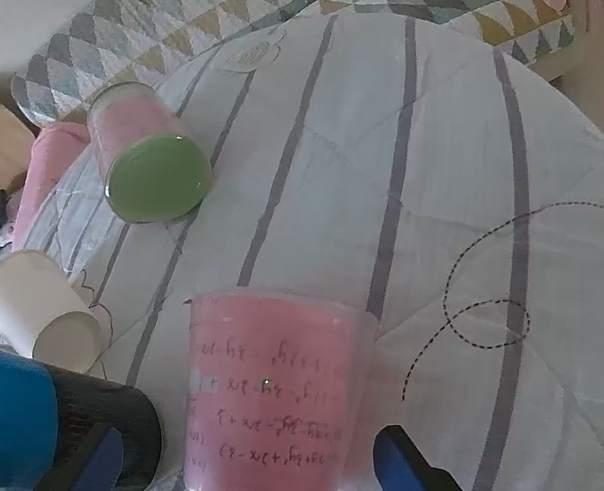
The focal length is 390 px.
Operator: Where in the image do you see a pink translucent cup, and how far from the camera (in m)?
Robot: (272, 403), 0.101 metres
